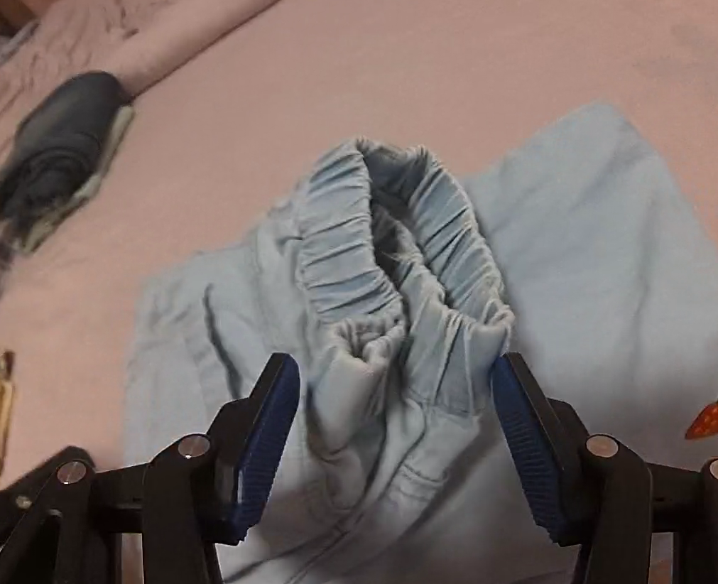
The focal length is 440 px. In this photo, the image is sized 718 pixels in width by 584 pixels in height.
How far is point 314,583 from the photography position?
0.456 ft

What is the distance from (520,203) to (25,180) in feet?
2.00

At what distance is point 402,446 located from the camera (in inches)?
4.87

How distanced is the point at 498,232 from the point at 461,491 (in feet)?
0.32

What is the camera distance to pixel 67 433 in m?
0.28

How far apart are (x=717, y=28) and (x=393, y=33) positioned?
0.834 feet

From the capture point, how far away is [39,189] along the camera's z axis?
46.0cm

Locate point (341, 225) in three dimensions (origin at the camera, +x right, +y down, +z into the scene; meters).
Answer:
(-0.006, -0.021, 0.136)

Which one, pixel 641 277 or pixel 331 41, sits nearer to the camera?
pixel 641 277

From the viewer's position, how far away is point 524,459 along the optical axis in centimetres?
8.6

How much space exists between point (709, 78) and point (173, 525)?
0.28 meters

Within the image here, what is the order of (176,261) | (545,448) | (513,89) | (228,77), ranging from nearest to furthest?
1. (545,448)
2. (513,89)
3. (176,261)
4. (228,77)

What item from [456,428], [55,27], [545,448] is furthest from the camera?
[55,27]

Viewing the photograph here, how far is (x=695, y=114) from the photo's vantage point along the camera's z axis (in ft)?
0.51

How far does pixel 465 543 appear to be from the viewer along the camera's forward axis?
0.404 ft

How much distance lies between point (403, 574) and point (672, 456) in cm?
9.6

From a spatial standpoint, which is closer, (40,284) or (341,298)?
(341,298)

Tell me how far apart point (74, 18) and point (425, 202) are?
134.8 centimetres

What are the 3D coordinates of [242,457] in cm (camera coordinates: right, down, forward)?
(-2.2, 3.2, 7.8)

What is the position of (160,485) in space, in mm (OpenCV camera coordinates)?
(-36, 35, 67)

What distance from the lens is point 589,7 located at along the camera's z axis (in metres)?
0.23

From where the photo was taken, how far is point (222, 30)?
53.0 centimetres

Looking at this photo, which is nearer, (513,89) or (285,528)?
(285,528)
